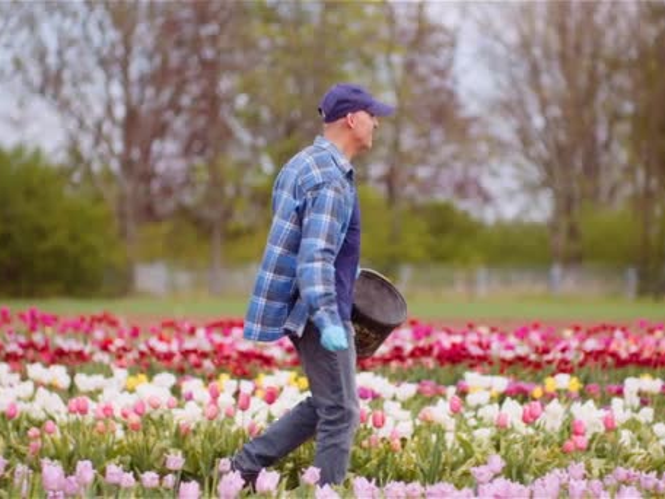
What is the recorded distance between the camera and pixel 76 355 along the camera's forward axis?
16319mm

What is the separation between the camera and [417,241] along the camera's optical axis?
75098 millimetres

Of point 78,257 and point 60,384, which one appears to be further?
point 78,257

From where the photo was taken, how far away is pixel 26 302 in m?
50.5

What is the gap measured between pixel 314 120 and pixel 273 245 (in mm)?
59377

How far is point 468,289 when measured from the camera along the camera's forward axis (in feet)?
234

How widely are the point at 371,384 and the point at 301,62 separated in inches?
2183

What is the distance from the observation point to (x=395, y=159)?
71.0 metres

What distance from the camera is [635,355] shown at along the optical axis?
53.6 feet

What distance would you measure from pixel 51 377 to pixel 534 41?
5871 centimetres

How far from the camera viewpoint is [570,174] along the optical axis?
7186cm

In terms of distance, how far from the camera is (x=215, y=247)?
221 feet

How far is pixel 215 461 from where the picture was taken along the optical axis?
10.4m

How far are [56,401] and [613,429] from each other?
107 inches

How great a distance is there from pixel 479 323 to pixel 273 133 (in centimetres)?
3568

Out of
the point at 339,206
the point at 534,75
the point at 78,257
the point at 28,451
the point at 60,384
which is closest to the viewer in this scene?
the point at 339,206

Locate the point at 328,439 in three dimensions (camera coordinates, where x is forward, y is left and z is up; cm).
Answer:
(910, 1, -74)

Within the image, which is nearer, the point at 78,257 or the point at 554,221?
the point at 78,257

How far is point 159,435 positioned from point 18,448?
0.66 m

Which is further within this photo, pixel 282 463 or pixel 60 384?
pixel 60 384

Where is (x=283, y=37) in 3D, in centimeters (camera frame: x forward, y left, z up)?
(7065, 147, 640)

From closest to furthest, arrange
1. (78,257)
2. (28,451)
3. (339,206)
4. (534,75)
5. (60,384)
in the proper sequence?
(339,206), (28,451), (60,384), (78,257), (534,75)

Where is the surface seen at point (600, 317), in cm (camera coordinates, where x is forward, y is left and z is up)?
(4291, -491, -124)
